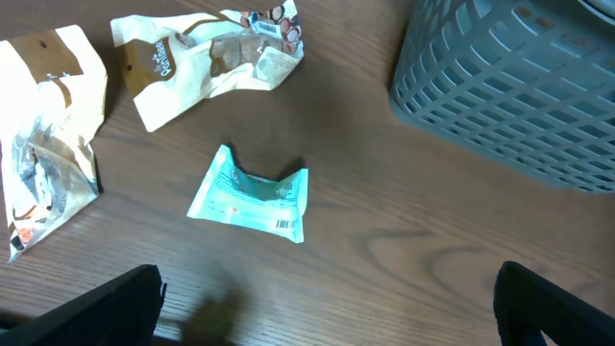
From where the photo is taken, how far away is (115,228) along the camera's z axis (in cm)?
33.1

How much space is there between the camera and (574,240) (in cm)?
46.2

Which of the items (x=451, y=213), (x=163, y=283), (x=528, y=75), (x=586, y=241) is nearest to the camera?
(x=528, y=75)

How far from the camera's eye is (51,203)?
0.916 feet

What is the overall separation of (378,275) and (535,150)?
0.240 m

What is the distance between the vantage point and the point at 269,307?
350 millimetres

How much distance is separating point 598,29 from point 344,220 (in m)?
0.281

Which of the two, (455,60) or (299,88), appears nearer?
(455,60)

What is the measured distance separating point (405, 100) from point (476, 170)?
162 mm

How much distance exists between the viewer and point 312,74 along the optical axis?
1.366ft

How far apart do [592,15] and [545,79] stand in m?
0.082

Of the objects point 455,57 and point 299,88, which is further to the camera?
point 299,88

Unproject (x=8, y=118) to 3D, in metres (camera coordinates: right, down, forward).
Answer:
(-0.287, -0.052, 0.294)

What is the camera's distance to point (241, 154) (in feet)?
1.232

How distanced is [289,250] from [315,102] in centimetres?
19.1

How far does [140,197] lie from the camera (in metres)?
0.342

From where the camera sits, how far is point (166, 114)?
337 millimetres

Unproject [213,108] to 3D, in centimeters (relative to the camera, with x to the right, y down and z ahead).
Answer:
(-11.7, -7.9, 37.8)

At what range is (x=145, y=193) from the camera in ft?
1.127

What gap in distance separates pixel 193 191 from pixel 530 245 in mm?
465

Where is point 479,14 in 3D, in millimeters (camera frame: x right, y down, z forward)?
(126, -119, 231)

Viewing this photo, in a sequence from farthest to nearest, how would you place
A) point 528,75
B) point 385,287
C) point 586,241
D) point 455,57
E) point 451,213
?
point 586,241
point 451,213
point 385,287
point 455,57
point 528,75

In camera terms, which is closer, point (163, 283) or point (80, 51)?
point (80, 51)
